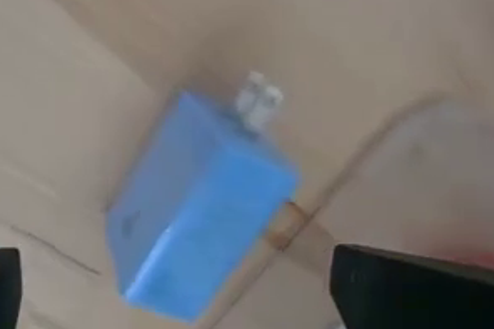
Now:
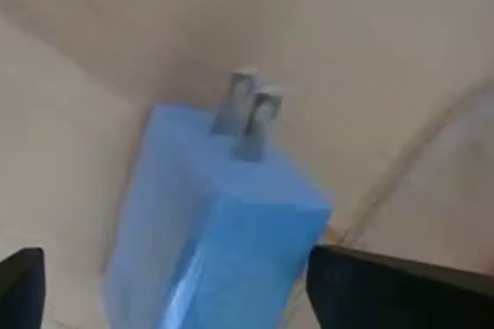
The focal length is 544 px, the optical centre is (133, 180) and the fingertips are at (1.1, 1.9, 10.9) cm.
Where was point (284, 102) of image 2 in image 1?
[279, 101]
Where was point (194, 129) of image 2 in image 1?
[210, 110]
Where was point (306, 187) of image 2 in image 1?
[284, 164]
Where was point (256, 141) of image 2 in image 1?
[250, 125]
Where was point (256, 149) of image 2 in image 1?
[253, 131]
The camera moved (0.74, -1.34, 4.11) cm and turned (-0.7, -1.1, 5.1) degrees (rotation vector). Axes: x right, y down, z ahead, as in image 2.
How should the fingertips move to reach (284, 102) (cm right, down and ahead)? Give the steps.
Match in image 1: (279, 101)
Lens distortion: small
Without the rotation = (279, 101) rotated by (0.7, 1.1, -5.1) degrees = (283, 81)
Parallax in y = 81 − 102 = -21 px
Pixels from centre = 81 − 180 = -99 px
Depth = (focal length × move down − pixels from centre × move ahead) ÷ parallax = (544 × (-1.34) − (-99) × 4.11) ÷ (-21) = (-728.96 − (-406.89)) ÷ (-21) = -322.07 ÷ (-21) = 15.3 cm
Right of the camera = (x − centre x) × depth ÷ focal length = (284 − 133) × 15.3 ÷ 544 = 4.2 cm
Down from the camera = (y − centre y) × depth ÷ focal length = (102 − 180) × 15.3 ÷ 544 = -2.2 cm
From the fingertips = (right, down, depth) − fingertips = (4.2, -2.2, 15.3) − (1.1, 1.9, 10.9) = (3.1, -4.1, 4.4) cm
Between the fingers? no
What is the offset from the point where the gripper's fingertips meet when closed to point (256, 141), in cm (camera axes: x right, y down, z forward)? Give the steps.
Match in image 1: (250, 125)
Lens distortion: small
Without the rotation = (250, 125) rotated by (0.7, 1.1, -5.1) degrees = (255, 107)
Parallax in y = 107 − 141 = -34 px
Pixels from centre = 107 − 180 = -73 px
Depth = (focal length × move down − pixels from centre × move ahead) ÷ parallax = (544 × (-1.34) − (-73) × 4.11) ÷ (-34) = (-728.96 − (-300.03)) ÷ (-34) = -428.93 ÷ (-34) = 12.6 cm
Right of the camera = (x − centre x) × depth ÷ focal length = (256 − 133) × 12.6 ÷ 544 = 2.8 cm
Down from the camera = (y − centre y) × depth ÷ focal length = (141 − 180) × 12.6 ÷ 544 = -0.9 cm
From the fingertips = (right, down, depth) − fingertips = (2.8, -0.9, 12.6) − (1.1, 1.9, 10.9) = (1.7, -2.8, 1.7) cm
Between the fingers? no
